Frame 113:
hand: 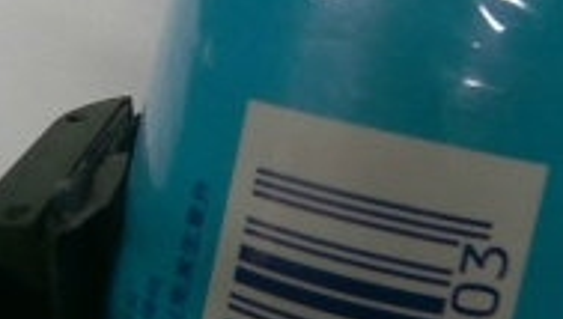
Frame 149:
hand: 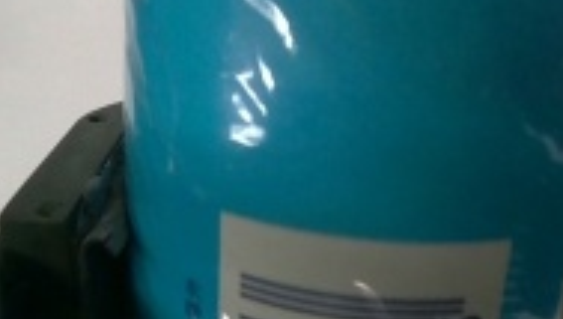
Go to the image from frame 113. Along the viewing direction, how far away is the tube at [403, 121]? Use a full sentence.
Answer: The distance from the camera to the tube at [403, 121] is 6.1 cm.
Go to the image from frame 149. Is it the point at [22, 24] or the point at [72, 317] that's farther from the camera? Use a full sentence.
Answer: From the camera's viewpoint, the farther of the point at [22, 24] and the point at [72, 317] is the point at [22, 24].
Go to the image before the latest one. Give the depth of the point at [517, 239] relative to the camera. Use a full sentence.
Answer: Looking through the camera, the point at [517, 239] is about 6.2 cm away.
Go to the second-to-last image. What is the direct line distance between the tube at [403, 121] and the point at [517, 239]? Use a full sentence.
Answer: The straight-line distance between the tube at [403, 121] and the point at [517, 239] is 1.6 cm.
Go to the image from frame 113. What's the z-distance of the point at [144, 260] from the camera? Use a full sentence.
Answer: The depth of the point at [144, 260] is 6.4 cm.
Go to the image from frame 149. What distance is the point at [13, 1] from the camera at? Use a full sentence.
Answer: Seen from the camera, the point at [13, 1] lies at a depth of 23.2 cm.
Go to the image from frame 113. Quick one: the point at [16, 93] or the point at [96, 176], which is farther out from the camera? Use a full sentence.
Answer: For the point at [96, 176] versus the point at [16, 93], the deeper object is the point at [16, 93].
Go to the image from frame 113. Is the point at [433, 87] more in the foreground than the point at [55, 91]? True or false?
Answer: true
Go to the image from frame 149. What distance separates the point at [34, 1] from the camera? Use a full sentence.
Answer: From the lens, the point at [34, 1] is about 22.6 cm away.
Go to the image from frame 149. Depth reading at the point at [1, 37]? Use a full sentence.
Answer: The depth at the point at [1, 37] is 23.5 cm.
